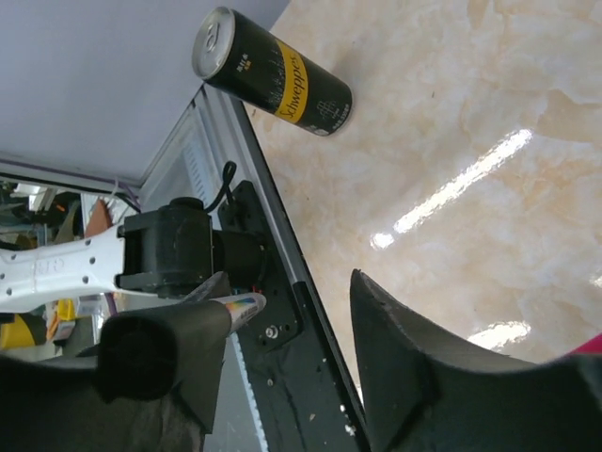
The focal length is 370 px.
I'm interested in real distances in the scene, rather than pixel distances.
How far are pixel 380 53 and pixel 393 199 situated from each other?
14.2cm

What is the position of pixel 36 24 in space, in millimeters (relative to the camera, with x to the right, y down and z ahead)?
(-313, -241, 432)

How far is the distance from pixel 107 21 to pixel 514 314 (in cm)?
53.9

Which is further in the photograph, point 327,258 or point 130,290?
point 327,258

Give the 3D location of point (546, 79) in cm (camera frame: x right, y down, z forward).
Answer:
(16.6, -10.1, 24.5)

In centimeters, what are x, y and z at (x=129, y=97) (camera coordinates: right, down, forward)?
(-25.9, -19.8, 55.1)

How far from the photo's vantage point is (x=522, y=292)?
0.243 metres

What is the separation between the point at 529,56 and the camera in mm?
255

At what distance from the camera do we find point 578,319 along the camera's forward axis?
221 mm

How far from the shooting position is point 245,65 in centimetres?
26.9

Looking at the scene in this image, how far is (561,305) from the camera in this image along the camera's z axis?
0.228m

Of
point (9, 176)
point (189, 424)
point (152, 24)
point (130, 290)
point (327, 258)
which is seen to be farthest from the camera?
point (9, 176)

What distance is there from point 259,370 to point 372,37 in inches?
14.40

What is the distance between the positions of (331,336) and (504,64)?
269 mm

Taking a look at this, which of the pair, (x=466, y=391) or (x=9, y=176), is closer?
(x=466, y=391)

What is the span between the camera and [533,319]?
0.778 ft

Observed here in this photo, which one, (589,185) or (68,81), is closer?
(589,185)

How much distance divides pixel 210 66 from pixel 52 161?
474 millimetres

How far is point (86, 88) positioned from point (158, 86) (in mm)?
98

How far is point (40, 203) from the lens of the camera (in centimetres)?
113.8

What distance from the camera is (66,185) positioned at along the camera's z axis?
61.8 centimetres

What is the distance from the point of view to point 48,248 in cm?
36.7

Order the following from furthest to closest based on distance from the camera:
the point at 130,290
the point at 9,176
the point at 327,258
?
1. the point at 9,176
2. the point at 327,258
3. the point at 130,290
